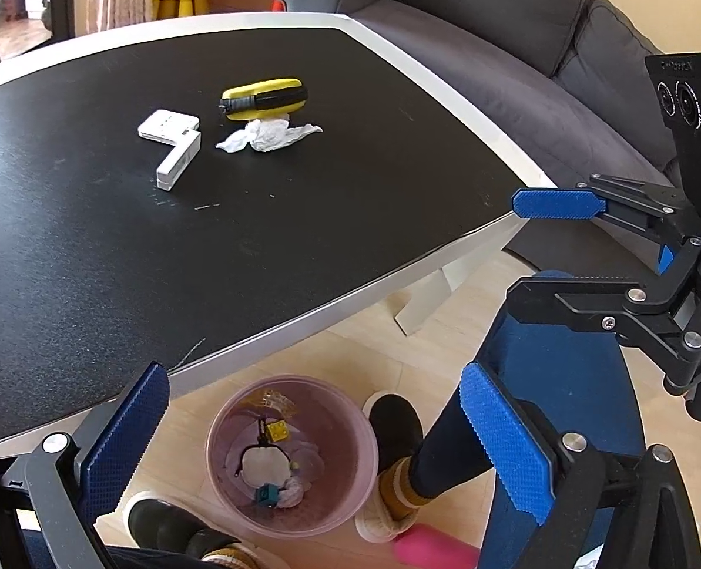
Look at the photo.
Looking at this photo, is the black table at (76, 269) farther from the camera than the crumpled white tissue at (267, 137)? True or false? False.
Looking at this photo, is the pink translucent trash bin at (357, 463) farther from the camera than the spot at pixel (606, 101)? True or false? False.
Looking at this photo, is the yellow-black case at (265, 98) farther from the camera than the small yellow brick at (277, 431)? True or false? False.
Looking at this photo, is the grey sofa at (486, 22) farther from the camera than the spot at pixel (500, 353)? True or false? True.
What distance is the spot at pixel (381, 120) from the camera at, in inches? 14.6 in.
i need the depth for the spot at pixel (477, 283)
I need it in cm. 92.9 cm.
